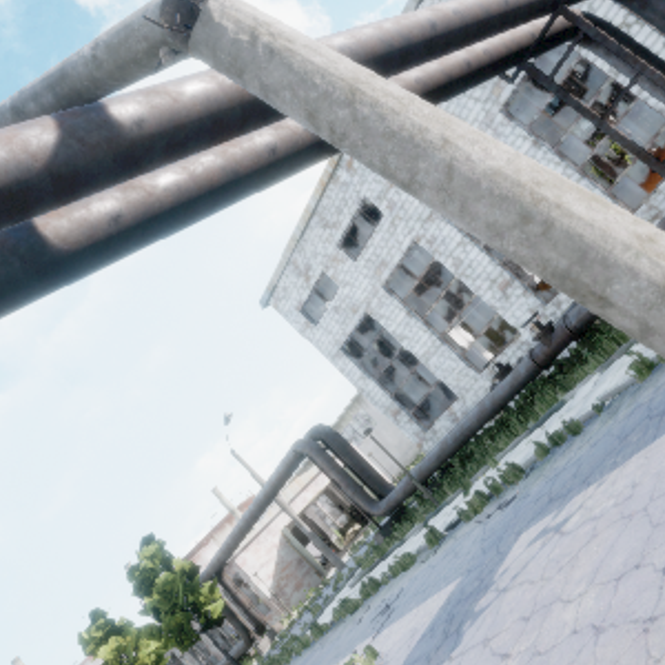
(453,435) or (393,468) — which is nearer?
(453,435)

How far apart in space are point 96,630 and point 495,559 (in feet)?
160

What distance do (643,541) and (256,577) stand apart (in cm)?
4098

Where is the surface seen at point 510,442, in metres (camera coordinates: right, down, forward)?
(4.88, 2.87, 19.80)

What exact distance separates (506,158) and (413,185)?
42 cm

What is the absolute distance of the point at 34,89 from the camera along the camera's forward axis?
15.7 ft

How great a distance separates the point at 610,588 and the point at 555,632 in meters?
0.75

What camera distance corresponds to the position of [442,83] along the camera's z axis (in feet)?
29.0

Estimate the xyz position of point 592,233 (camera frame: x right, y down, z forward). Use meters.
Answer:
(1.05, -0.41, 2.83)

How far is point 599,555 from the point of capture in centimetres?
766

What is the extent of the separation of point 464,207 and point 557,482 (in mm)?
9822

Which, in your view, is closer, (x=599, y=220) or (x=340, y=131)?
(x=599, y=220)

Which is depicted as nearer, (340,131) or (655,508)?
(340,131)

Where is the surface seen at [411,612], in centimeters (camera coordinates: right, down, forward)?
(148, 517, 1397)

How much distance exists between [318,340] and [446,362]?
6.63 metres

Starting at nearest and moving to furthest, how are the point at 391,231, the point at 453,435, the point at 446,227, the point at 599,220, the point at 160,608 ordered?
the point at 599,220 → the point at 453,435 → the point at 446,227 → the point at 391,231 → the point at 160,608

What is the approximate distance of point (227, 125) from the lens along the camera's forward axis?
536 centimetres

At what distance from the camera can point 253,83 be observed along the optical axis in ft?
11.4

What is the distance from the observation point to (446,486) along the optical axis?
23746mm

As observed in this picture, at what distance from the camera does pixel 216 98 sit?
17.1 feet

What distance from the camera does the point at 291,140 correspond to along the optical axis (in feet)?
22.5

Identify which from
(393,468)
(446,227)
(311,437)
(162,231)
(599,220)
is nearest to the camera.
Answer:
(599,220)

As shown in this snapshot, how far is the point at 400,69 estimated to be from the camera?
7.17 metres
